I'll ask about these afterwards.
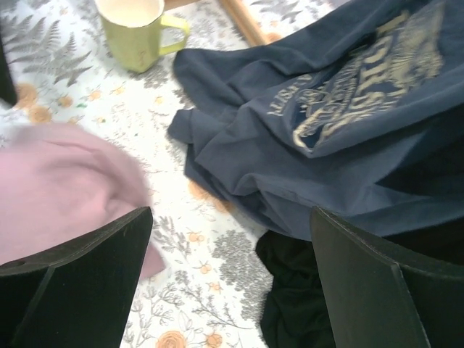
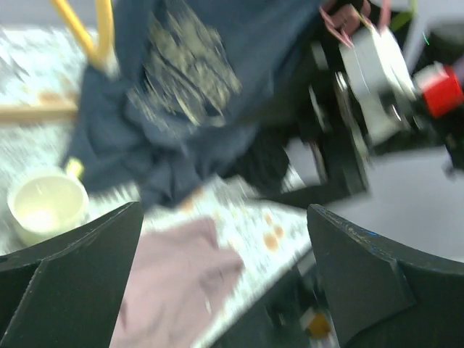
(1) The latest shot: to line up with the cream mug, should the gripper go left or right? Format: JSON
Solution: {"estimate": "left"}
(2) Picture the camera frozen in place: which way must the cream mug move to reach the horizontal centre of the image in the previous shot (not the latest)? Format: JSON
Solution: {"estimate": "right"}
